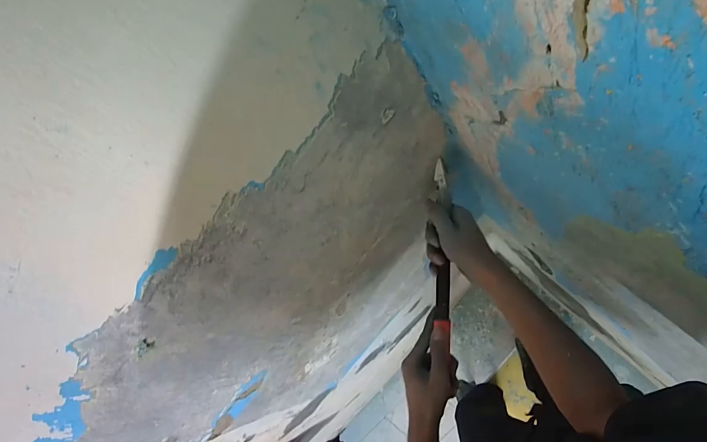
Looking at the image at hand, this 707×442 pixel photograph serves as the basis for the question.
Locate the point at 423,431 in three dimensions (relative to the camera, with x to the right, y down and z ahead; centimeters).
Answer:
(8.5, 27.0, 43.2)

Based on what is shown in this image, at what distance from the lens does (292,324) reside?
0.464 m

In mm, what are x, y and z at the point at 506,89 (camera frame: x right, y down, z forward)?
(98, -86, 223)

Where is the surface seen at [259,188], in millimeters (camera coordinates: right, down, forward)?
(-67, -23, 265)

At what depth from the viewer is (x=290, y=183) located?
28.7 cm

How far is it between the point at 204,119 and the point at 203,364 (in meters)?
0.272

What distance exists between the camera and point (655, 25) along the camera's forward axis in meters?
0.081

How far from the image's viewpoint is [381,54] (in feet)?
0.860

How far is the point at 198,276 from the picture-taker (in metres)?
0.271

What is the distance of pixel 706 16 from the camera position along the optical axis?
0.060 metres

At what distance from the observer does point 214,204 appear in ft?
0.791

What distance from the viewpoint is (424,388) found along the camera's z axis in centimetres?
44.7

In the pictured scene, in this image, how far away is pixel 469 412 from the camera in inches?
35.52
